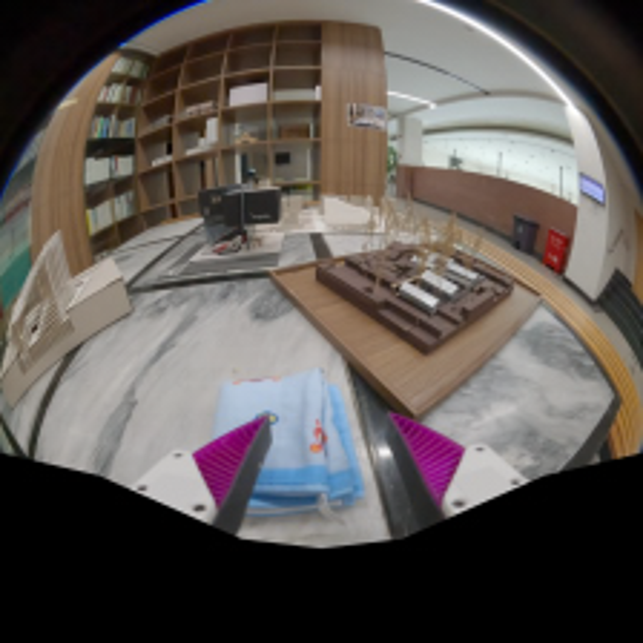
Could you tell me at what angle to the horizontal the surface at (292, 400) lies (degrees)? 6
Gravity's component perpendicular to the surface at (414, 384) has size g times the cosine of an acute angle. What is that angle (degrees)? 0
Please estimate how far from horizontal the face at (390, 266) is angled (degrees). 1
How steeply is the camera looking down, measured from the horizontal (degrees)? 34
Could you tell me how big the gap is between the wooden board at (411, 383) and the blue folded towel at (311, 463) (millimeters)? 42
